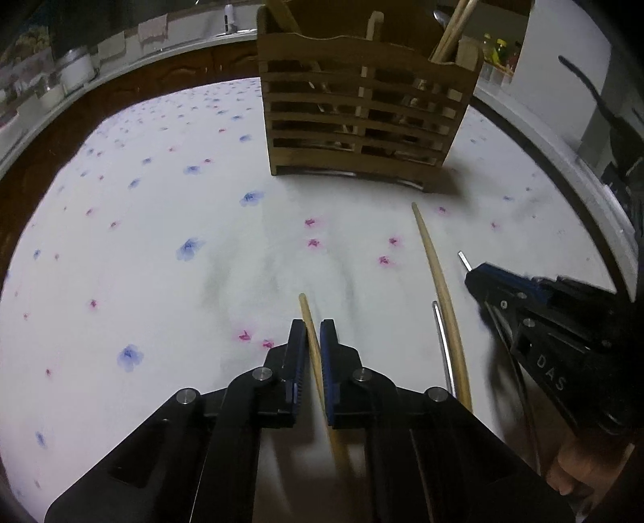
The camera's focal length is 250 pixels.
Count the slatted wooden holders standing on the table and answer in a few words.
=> One holder
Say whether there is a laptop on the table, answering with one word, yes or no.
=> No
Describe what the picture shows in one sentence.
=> A black gripper reaches over a table with a white floral cloth, where wooden chopsticks and thin metal sticks lie in front of a slatted wooden utensil holder, with another black gripper at the right.
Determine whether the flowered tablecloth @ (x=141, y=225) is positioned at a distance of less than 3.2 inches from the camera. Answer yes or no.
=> no
